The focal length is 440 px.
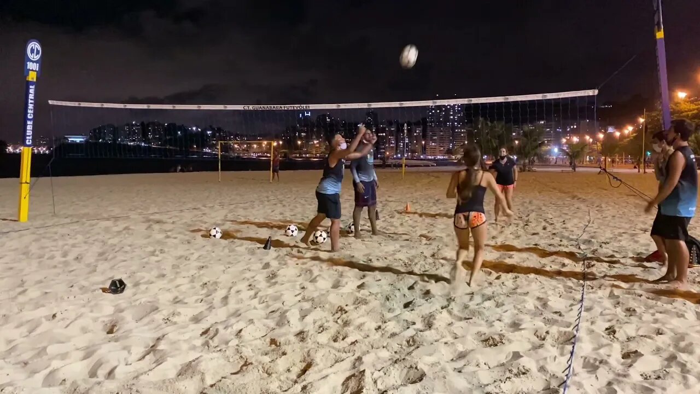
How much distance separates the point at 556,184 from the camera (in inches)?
661

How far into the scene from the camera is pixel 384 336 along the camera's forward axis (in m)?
3.02

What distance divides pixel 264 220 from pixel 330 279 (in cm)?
381

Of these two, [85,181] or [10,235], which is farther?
[85,181]

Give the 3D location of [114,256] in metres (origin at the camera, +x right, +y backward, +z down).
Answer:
(-2.76, -5.17, 0.70)

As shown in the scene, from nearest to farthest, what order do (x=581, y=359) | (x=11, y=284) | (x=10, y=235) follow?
(x=581, y=359), (x=11, y=284), (x=10, y=235)

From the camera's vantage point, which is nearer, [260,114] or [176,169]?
[176,169]

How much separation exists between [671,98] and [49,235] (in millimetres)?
35695

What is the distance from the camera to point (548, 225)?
7230 mm

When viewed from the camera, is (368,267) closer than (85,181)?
Yes

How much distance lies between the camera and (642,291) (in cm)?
385

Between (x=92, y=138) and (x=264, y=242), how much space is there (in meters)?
57.3

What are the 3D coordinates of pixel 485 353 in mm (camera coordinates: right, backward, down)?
(845, -2750, 978)

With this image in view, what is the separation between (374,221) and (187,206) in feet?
16.9

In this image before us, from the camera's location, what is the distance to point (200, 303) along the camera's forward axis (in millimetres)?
3656

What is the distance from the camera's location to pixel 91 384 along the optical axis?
2.43m

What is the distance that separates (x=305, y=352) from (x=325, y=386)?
421 millimetres

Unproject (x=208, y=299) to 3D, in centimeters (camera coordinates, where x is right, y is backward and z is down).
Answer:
(-121, -377, 87)

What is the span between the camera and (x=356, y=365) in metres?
2.62

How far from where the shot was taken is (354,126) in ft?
172

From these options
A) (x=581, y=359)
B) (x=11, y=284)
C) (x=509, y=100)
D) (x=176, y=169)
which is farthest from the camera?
(x=176, y=169)

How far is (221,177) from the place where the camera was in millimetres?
22484

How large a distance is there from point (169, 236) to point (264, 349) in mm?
4079
